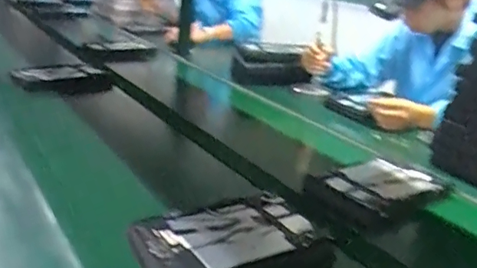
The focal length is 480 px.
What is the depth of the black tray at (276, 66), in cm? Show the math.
Edges: (231, 75), (311, 75)
Physical span ≈ 24.9 cm
Apparent span = 311 - 231 = 80 px
Distance from the camera = focal length × physical span / apparent span = 480 × 24.9 / 80 = 149.4 cm
